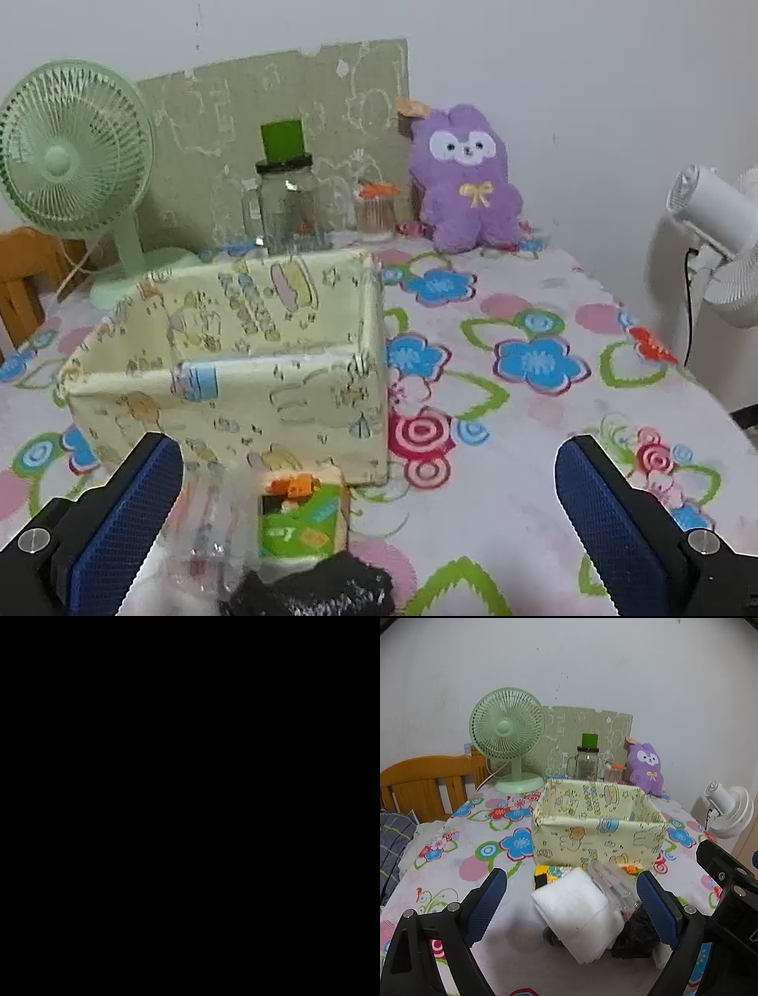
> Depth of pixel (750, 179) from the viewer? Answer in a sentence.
The z-distance from the camera to pixel (750, 179) is 0.621 metres.
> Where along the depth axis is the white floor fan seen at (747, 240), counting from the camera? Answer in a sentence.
Looking through the camera, the white floor fan seen at (747, 240) is about 0.586 metres away.
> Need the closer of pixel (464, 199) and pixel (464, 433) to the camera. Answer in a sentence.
From the camera's viewpoint, the closer of pixel (464, 199) and pixel (464, 433) is pixel (464, 433).
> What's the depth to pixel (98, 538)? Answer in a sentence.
The distance from the camera to pixel (98, 538) comes out to 0.068 metres.
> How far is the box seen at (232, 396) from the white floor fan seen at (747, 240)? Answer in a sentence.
The real-world distance between the box seen at (232, 396) and the white floor fan seen at (747, 240) is approximately 0.756 metres.
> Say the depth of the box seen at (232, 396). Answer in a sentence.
The box seen at (232, 396) sits 0.242 metres from the camera.
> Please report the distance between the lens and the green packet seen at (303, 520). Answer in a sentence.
In this image, the depth of the green packet seen at (303, 520) is roughly 0.228 metres.
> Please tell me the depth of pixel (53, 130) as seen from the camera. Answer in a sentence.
The camera sees pixel (53, 130) at a depth of 0.409 metres.
